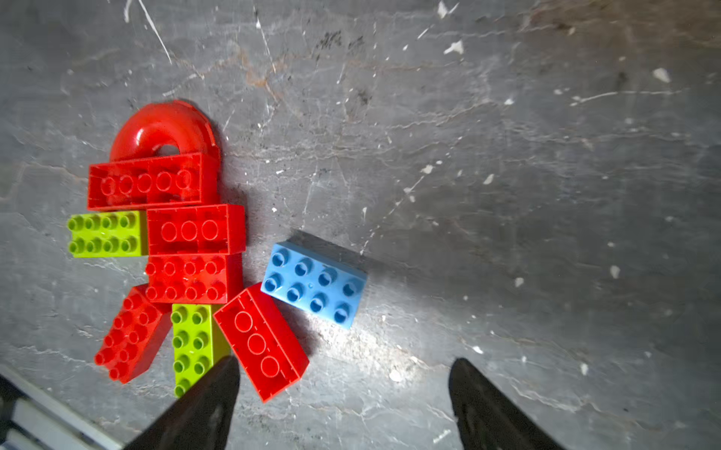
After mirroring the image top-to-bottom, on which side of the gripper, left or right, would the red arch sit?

Left.

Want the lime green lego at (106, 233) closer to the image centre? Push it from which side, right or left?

Left.

